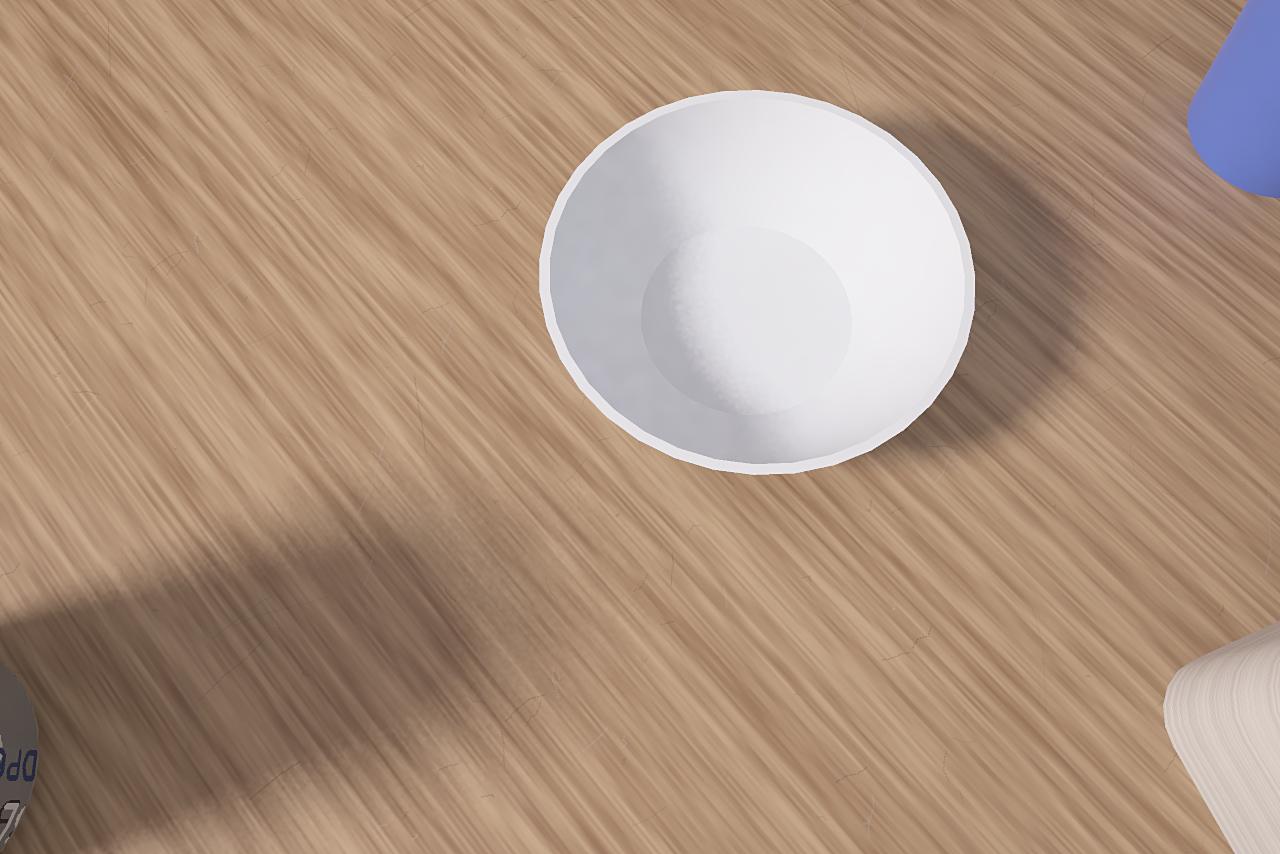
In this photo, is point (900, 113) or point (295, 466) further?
point (900, 113)

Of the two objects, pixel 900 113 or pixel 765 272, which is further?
pixel 900 113

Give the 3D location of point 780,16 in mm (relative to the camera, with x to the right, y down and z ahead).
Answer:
(52, -152, 366)

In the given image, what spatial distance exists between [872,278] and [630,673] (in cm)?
14.5

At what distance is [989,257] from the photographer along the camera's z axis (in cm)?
33.0

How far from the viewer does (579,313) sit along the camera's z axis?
29.9 cm

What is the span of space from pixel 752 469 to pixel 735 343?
0.061 meters

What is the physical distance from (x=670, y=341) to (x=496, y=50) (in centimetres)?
13.5

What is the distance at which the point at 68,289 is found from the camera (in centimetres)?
32.8

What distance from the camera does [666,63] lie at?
1.177 ft

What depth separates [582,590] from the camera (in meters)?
0.292

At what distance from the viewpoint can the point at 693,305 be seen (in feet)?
1.049

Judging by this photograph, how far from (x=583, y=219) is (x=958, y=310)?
0.115 meters

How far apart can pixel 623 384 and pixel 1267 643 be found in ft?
0.596

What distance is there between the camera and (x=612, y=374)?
0.972ft

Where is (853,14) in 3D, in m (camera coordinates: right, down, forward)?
(0.079, -0.152, 0.366)

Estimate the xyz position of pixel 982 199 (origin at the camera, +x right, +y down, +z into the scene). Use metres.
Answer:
(0.117, -0.078, 0.338)

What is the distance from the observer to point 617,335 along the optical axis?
30.9cm

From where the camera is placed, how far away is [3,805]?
258mm

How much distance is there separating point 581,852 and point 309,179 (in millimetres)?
236
